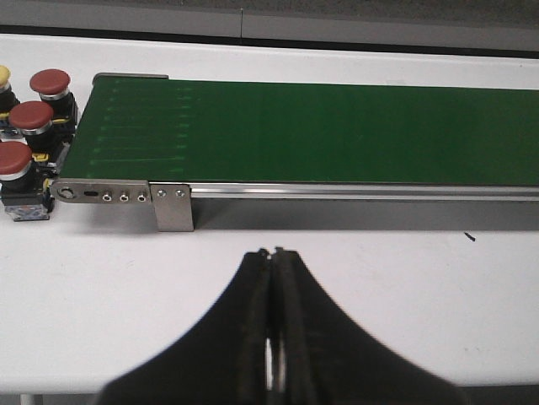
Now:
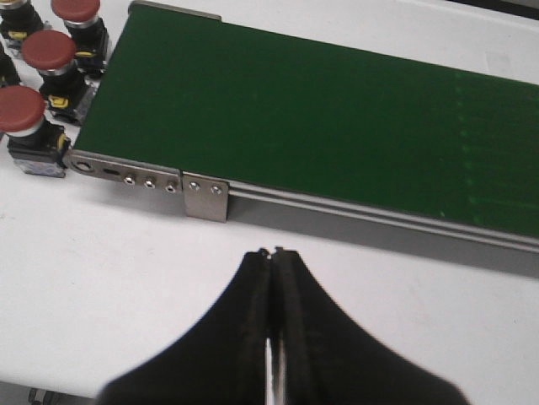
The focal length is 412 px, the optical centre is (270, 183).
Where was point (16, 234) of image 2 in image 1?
[11, 269]
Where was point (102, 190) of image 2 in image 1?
[83, 223]
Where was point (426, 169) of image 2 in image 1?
[344, 153]
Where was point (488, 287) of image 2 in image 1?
[422, 245]
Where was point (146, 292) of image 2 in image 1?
[131, 296]
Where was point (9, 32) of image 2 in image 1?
out of view
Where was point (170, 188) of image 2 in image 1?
[141, 197]
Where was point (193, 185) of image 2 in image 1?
[160, 192]
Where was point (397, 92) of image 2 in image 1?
[313, 106]
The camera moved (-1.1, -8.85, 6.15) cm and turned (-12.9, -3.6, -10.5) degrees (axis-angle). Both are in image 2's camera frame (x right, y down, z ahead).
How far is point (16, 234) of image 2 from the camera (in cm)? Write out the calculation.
Match in image 1: (11, 269)
Lens distortion: small
With the camera's turn undone = (11, 269) rotated by (12.9, 3.6, 10.5) degrees = (45, 130)
Disparity in y = 130 - 234 = -104 px
Pixels from centre = 130 - 183 = -53 px
Depth = (focal length * move down - pixels from centre * move ahead) / disparity = (412 * (-8.85) - (-53) * 6.15) / (-104) = (-3646.2 - (-325.95)) / (-104) = -3320.25 / (-104) = 31.9 cm
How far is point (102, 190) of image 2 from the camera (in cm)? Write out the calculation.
Match in image 1: (83, 223)
Lens distortion: small
With the camera's turn undone = (83, 223) rotated by (12.9, 3.6, 10.5) degrees = (116, 98)
Disparity in y = 98 - 190 = -92 px
Pixels from centre = 98 - 183 = -85 px
Depth = (focal length * move down - pixels from centre * move ahead) / disparity = (412 * (-8.85) - (-85) * 6.15) / (-92) = (-3646.2 - (-522.75)) / (-92) = -3123.45 / (-92) = 34.0 cm
